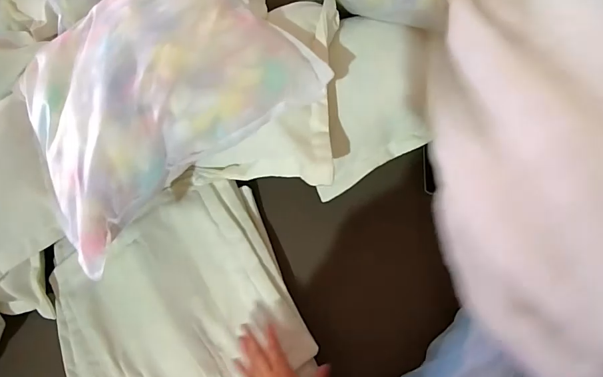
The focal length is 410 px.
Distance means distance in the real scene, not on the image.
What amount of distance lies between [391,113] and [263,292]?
1.095 feet

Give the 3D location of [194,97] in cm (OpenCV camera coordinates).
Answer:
(-12.2, -9.9, 43.7)

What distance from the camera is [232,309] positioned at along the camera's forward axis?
0.601 meters

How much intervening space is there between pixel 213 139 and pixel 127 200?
0.420ft

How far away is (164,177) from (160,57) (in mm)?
142

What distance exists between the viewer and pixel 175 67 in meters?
0.433

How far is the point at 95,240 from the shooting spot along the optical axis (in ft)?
1.451

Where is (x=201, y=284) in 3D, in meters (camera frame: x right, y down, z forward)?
(-0.159, 0.145, 0.608)

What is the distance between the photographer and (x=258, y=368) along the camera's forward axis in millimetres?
510

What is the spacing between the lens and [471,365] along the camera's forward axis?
465 mm

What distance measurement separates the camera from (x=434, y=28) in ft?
1.858

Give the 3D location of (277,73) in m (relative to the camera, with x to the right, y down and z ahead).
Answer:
(-0.031, -0.136, 0.473)

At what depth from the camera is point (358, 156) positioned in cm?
61.1

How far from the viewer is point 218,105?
1.483 feet

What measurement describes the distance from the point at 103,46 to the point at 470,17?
1.509 feet

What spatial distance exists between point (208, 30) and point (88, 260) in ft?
0.987

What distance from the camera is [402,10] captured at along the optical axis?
0.568 metres
